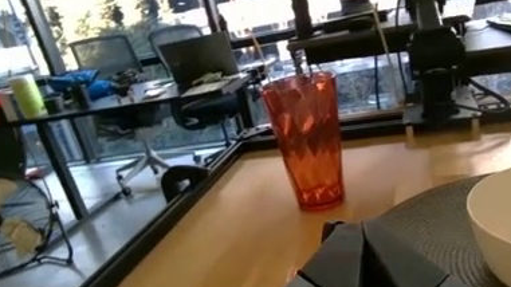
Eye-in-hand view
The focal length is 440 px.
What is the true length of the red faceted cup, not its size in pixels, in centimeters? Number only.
16.5
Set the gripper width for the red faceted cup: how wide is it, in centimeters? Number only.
7.4
